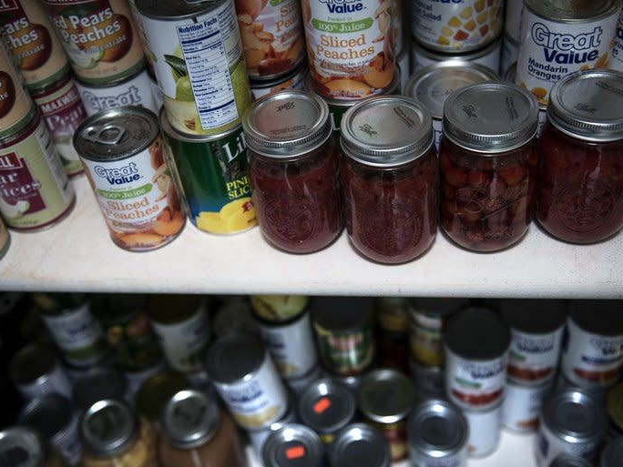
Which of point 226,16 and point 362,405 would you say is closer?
point 226,16

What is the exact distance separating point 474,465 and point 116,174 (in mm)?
873

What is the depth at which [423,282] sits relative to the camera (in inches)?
33.8

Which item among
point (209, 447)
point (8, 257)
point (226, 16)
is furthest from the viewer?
point (209, 447)

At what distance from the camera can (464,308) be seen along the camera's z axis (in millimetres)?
1211

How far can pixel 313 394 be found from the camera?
1.26m

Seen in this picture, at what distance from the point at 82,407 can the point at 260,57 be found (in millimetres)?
834

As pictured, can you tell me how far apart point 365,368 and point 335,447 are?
17 centimetres

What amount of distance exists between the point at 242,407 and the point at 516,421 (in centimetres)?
52

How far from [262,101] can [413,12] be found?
0.27 meters

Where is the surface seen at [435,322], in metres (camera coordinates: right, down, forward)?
(0.22, 0.15, 1.19)

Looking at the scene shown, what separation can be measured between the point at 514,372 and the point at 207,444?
0.55 metres

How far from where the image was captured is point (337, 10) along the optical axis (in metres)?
0.78

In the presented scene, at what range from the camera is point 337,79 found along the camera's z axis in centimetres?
85

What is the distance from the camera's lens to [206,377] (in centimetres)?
136

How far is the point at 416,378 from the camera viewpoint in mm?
1320

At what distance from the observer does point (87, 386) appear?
137 centimetres

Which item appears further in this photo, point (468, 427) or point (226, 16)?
point (468, 427)

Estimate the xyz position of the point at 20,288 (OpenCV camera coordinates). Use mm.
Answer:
(-403, 76, 948)

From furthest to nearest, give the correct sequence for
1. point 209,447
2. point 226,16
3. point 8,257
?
point 209,447, point 8,257, point 226,16

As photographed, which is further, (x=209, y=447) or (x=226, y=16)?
(x=209, y=447)

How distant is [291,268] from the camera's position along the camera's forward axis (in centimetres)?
90

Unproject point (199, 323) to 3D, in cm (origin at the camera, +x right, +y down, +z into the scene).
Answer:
(-21, 17, 127)
